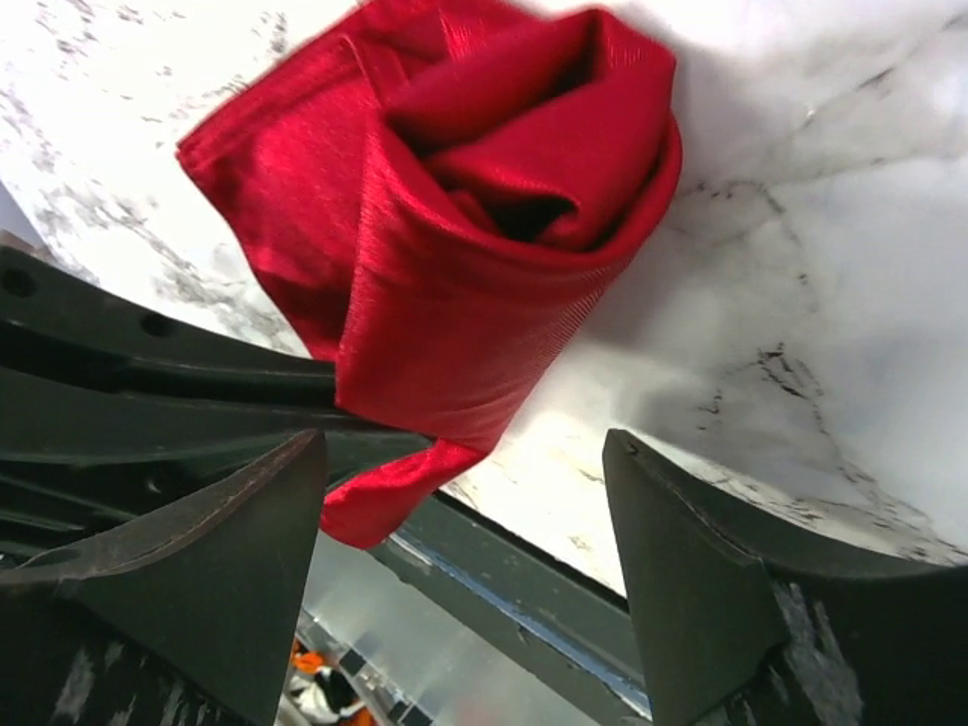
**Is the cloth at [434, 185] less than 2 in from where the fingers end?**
no

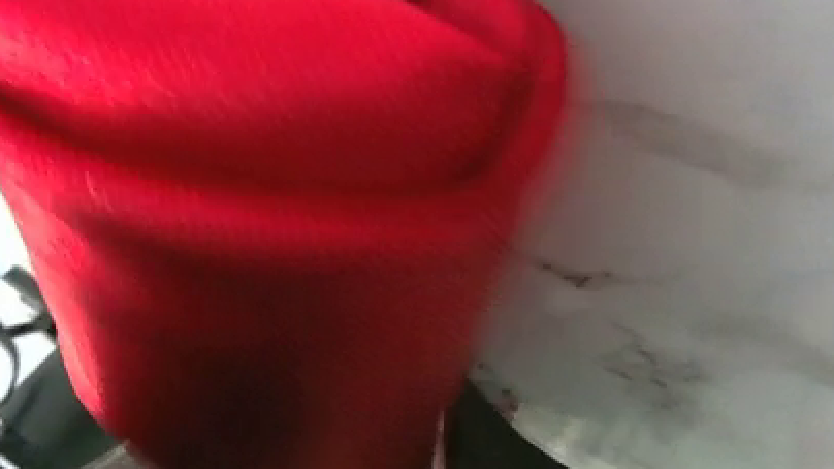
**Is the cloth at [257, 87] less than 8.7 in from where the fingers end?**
yes

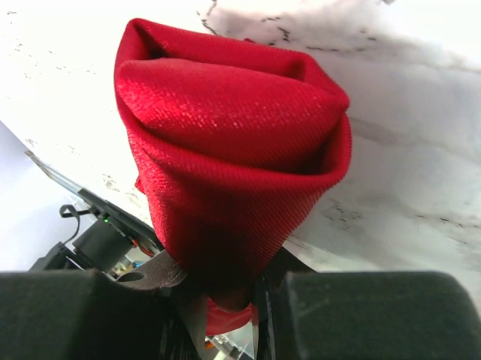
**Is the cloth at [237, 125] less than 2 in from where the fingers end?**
no

